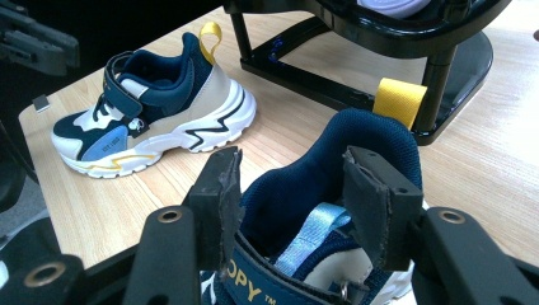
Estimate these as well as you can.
the strap at (399, 94) width across ... 1.9 cm
